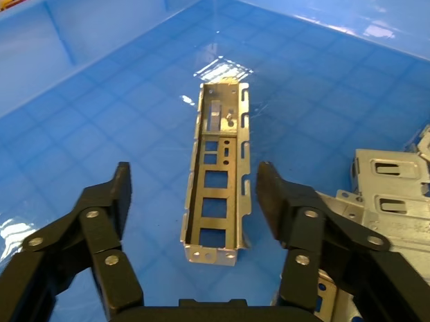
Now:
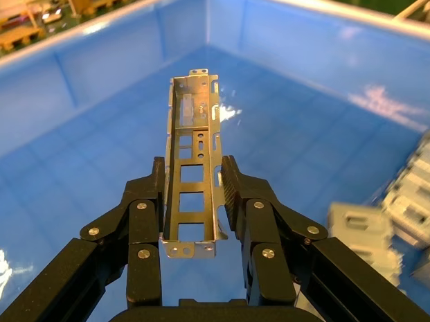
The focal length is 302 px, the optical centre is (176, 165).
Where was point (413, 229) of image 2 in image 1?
out of view
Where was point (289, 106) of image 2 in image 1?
[306, 52]
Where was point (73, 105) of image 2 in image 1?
[69, 64]
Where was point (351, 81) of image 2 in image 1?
[377, 18]
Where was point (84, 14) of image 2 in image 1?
out of view
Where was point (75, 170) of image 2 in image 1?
[74, 131]
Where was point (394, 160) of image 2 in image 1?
[429, 102]
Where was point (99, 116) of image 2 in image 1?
[98, 75]
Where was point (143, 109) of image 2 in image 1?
[145, 65]
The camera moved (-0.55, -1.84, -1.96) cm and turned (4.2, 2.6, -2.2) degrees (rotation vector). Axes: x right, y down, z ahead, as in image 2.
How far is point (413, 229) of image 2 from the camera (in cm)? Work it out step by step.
Same point in image 1: out of view, so can't triangulate
Estimated depth ≈ 19.0 cm
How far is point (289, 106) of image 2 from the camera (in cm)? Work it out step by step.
Same point in image 1: (306, 52)
Lens distortion: small
Corrected for the turn = (306, 52) rotated by (-4.2, -2.6, 2.2) degrees = (291, 83)
Disparity in y = 83 - 106 = -23 px
Pixels from centre = 83 - 165 = -82 px
Depth = (focal length · move down - pixels from centre · move ahead) / disparity = (302 · (-1.84) - (-82) · (-1.96)) / (-23) = (-555.68 - 160.72) / (-23) = -716.4 / (-23) = 31.1 cm
